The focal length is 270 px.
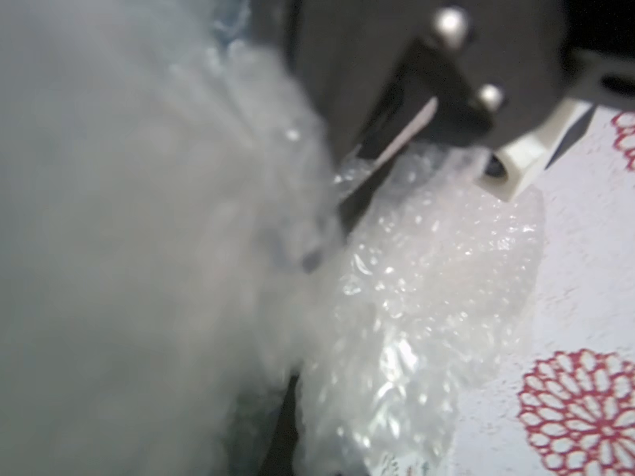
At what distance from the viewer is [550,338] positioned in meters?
0.382

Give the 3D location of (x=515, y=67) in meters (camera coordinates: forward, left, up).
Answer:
(0.058, -0.043, 0.035)

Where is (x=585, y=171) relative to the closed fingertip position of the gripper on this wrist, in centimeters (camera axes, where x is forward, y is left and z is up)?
(28.5, -37.8, 13.7)

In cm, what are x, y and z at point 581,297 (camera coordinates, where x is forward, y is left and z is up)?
(36.9, -35.8, -7.5)

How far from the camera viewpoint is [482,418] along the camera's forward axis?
0.413m

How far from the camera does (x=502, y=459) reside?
1.294 ft

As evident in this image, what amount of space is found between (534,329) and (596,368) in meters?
0.070

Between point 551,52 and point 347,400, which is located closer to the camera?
point 551,52

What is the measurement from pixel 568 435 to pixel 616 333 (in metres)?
0.139

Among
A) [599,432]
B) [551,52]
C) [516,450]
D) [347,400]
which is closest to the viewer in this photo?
[551,52]

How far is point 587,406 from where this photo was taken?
0.354 meters

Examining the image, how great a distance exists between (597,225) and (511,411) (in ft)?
0.888

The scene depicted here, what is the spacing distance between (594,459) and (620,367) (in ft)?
0.372

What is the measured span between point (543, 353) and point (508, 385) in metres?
0.066

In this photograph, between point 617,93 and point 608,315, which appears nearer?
point 617,93

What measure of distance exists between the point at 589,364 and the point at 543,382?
5.7 cm

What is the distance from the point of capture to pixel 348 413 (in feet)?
0.276

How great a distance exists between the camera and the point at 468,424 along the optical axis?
0.422 m

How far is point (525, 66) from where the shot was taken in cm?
5.8

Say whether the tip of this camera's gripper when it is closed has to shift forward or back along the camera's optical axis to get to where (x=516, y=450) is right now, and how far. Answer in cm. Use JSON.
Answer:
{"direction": "forward", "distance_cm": 29.2}

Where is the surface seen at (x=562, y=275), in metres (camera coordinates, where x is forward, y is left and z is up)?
(0.383, -0.346, -0.049)

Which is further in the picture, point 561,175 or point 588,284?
point 561,175

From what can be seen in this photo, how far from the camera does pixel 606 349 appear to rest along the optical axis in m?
0.350

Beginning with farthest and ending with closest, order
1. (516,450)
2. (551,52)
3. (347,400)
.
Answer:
(516,450) → (347,400) → (551,52)

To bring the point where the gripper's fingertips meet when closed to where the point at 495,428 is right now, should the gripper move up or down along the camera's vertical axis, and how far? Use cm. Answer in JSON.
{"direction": "down", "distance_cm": 21.4}

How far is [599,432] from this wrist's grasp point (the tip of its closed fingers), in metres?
0.470

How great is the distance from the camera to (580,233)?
377 millimetres
